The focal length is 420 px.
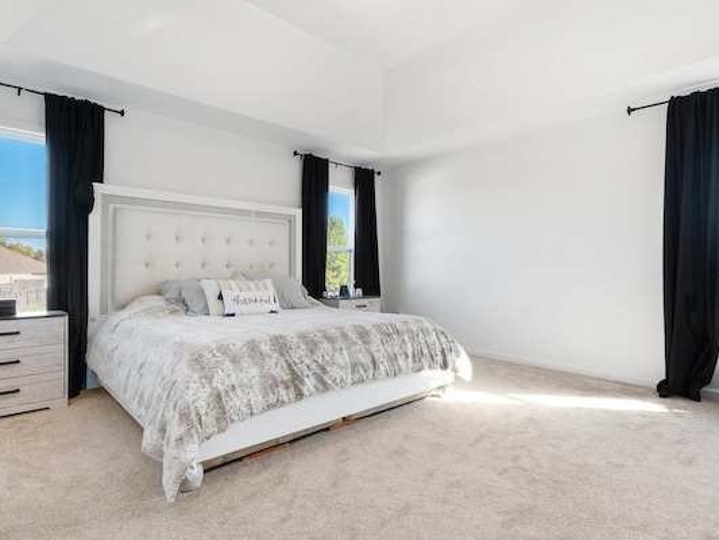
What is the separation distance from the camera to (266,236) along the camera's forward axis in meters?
4.37

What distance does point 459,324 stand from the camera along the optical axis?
4924 millimetres

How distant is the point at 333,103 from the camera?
4260mm

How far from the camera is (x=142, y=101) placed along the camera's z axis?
3.42 meters

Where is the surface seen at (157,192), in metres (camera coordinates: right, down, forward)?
(-1.75, -0.67, 3.62)

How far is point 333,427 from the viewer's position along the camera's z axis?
256cm

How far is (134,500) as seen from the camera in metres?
1.78

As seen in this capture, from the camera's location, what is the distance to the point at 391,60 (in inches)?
175

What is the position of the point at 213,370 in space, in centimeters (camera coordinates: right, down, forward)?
(-69, 47, 199)

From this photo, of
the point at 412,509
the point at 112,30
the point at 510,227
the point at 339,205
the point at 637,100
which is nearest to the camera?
the point at 412,509

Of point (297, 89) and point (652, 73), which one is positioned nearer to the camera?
point (652, 73)

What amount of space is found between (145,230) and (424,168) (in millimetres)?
3251

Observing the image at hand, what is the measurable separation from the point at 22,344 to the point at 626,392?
439cm

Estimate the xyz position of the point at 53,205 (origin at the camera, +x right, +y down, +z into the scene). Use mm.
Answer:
(-2301, -483, 3132)

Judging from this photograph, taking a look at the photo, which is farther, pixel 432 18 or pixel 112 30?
pixel 432 18

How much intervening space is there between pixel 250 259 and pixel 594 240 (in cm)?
327

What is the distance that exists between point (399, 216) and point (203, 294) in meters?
2.96

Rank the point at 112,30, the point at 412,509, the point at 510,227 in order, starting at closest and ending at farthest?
the point at 412,509 → the point at 112,30 → the point at 510,227

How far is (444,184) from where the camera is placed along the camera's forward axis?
5025mm

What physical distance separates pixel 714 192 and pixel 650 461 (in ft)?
6.84

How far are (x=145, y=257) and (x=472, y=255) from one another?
11.0 ft

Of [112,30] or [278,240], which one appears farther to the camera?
[278,240]

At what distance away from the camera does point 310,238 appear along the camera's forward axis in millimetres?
4759
